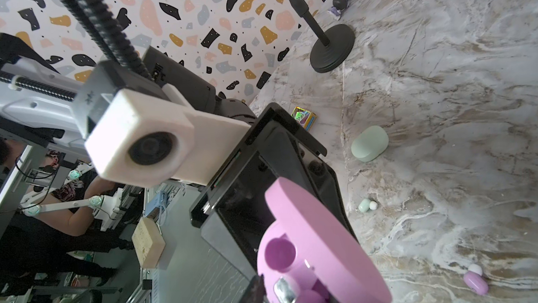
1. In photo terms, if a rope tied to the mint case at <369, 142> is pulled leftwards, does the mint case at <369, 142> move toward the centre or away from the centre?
toward the centre
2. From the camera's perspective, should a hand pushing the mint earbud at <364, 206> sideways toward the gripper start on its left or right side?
right
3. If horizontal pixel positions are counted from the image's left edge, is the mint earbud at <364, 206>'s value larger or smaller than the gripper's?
larger
